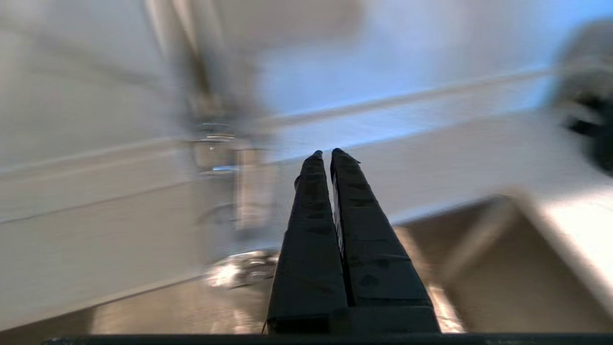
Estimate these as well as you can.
**Question:** distance camera the spot at x=507, y=289
Reply in plain English.
**Answer:** Estimated at 29.6 centimeters.

**Question:** is the spot at x=444, y=246 nearer to camera compared to the spot at x=255, y=14
Return a boolean.
**Answer:** false

**Question:** What is the depth value of the spot at x=510, y=235? Reply in plain English.
**Answer:** That's 27.6 centimeters.

**Question:** Distance of the spot at x=475, y=96 from the lens? Reply in plain English.
**Answer:** Roughly 30.1 centimeters.

**Question:** Find the depth of the spot at x=523, y=214. Reply in plain English.
**Answer:** I'd estimate 25.8 centimeters.

**Question:** Would you say the spot at x=549, y=167 lies more than 70 centimeters from where the camera is? Return a boolean.
**Answer:** false

**Question:** What is the distance between the spot at x=475, y=96 and the spot at x=523, y=214, measured point to point? Reply in plain English.
**Answer:** 12.1 centimeters

